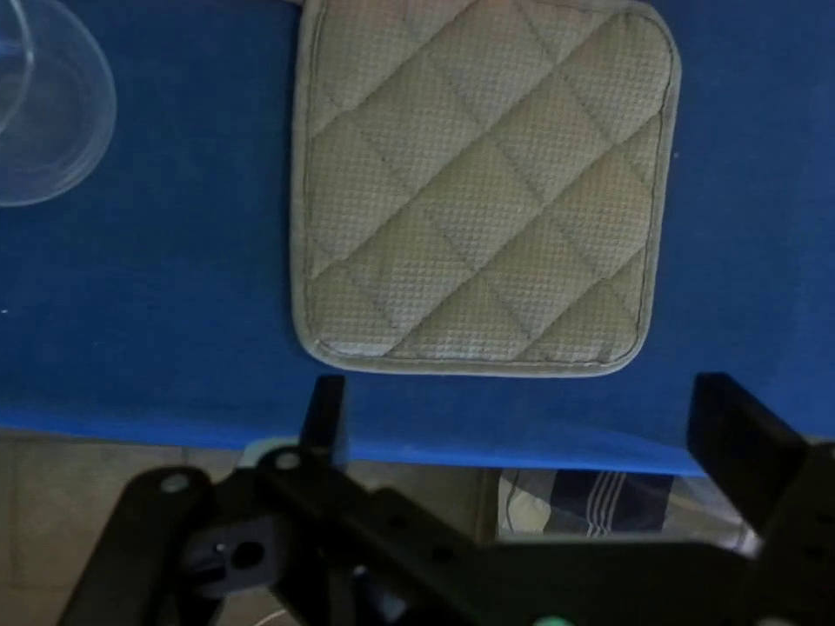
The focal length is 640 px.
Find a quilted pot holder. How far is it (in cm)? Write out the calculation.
Pixel: (484, 186)
Endpoints: (290, 181), (665, 190)
Size in pixels = √((665 - 290)² + (190 - 181)²) = 375 px
Actual size ≈ 20.9 cm
Distance = focal length × actual size / size in pixels = 640 × 20.9 / 375 = 35.7 cm
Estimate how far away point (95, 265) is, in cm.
31.5
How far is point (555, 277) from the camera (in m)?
0.35
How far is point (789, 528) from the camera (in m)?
0.09
